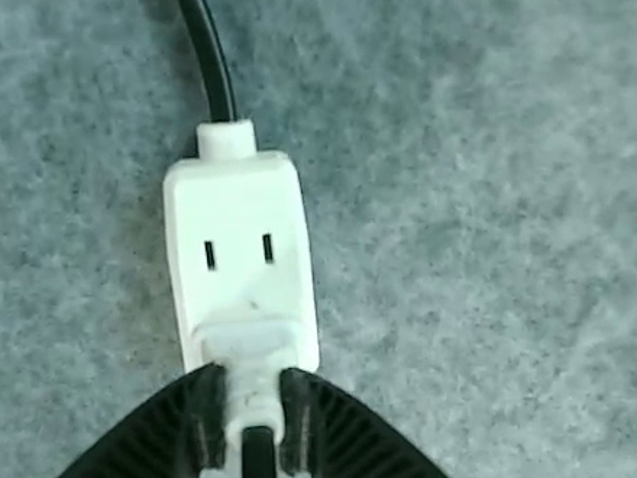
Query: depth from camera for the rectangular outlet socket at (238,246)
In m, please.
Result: ~0.118 meters
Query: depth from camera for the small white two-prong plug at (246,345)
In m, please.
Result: ~0.117 meters
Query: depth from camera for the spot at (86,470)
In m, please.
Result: ~0.092 meters
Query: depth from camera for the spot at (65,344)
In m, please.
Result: ~0.132 meters
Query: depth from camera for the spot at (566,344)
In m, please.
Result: ~0.135 meters
